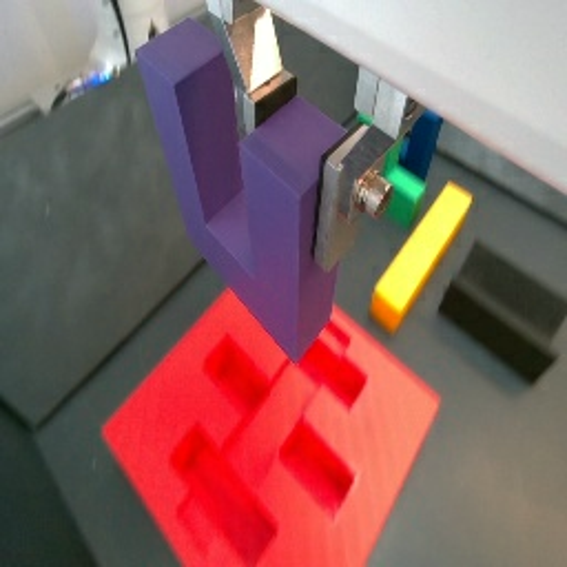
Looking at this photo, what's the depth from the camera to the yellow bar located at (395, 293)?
41.3 cm or so.

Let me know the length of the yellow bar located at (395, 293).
I make the yellow bar located at (395, 293) about 20.3 cm.

